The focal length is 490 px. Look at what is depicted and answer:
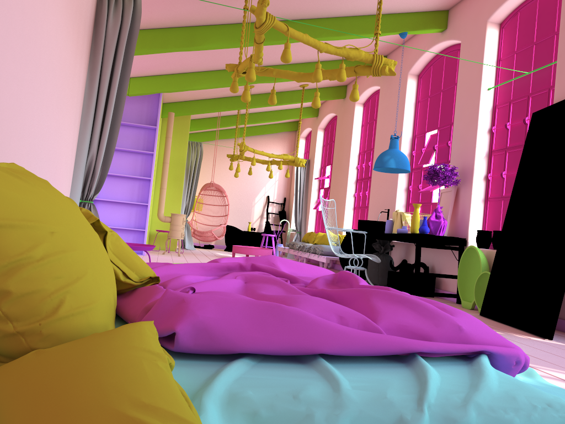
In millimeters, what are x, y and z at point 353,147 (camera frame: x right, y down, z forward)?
(1525, -1492, 10440)

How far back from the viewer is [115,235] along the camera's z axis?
215 cm

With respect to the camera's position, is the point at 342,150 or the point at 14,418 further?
the point at 342,150

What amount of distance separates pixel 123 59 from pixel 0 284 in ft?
12.2

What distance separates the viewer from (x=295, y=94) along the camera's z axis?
10.8 metres

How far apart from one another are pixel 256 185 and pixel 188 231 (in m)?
3.17

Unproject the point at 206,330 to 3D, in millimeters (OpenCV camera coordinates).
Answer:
(-236, 353, 1524)

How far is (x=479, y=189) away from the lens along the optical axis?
6.16m

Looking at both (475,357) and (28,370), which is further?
(475,357)

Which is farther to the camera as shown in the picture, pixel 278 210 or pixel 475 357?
pixel 278 210

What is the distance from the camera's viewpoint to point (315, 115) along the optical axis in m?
13.0

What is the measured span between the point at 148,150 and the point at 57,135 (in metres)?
5.73

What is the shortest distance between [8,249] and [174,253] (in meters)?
9.18

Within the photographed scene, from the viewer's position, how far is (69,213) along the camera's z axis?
156cm

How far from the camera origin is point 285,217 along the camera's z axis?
14820mm

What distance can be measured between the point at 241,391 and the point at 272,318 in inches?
12.5

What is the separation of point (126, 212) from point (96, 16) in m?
5.01

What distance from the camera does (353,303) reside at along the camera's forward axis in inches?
79.9

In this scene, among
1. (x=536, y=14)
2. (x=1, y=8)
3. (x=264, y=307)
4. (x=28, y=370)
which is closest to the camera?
(x=28, y=370)

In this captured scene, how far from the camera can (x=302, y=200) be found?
43.9ft

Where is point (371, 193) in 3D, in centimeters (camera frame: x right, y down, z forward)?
(166, -45, 915)

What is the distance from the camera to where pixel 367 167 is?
998 centimetres

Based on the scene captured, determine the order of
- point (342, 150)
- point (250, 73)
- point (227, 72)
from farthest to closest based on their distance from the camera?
point (342, 150) → point (227, 72) → point (250, 73)
